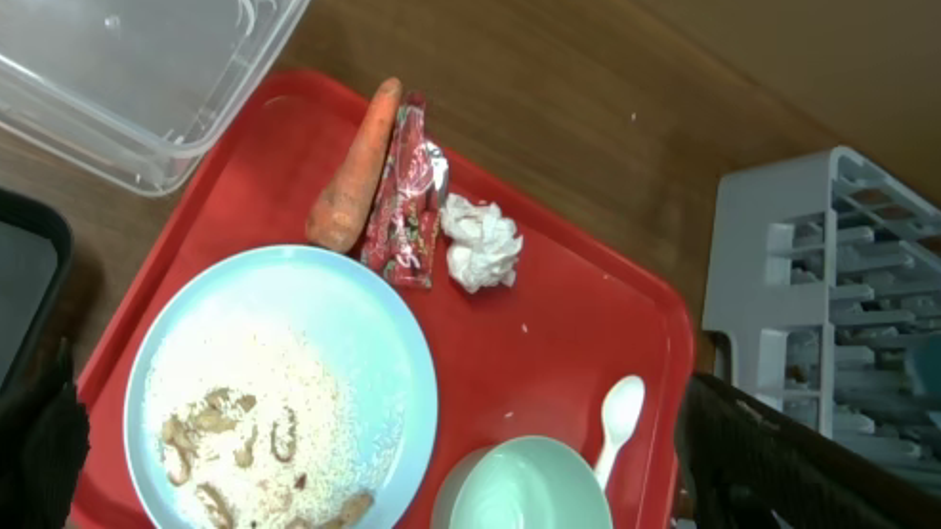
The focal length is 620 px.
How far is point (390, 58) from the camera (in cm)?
48.2
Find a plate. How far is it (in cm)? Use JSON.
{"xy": [300, 287], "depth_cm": 39.0}
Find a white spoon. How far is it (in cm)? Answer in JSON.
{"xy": [623, 402], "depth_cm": 46.3}
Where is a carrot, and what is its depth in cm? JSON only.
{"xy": [338, 212], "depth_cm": 38.5}
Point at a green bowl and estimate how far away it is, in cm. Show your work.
Position in the image: (522, 484)
Opposite edges: (445, 482), (596, 482)
Size in the image = 596 - 445 = 151 px
True size: about 9.8 cm
Depth = focal length * true size / size in the image = 620 * 9.8 / 151 = 40.2 cm
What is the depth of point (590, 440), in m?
0.454
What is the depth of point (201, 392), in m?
0.350
